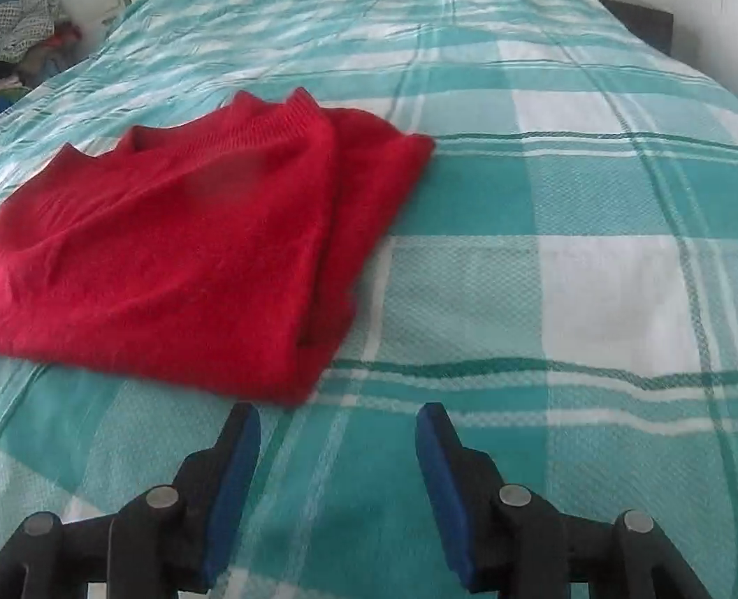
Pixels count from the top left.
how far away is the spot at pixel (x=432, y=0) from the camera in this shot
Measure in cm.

75.1 cm

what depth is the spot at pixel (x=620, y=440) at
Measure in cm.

12.4 cm

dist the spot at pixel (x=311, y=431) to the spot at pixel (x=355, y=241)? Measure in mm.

91 mm

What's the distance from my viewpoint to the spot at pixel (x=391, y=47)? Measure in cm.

45.0 cm

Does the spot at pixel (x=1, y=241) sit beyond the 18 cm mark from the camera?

Yes

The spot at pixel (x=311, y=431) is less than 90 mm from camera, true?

No

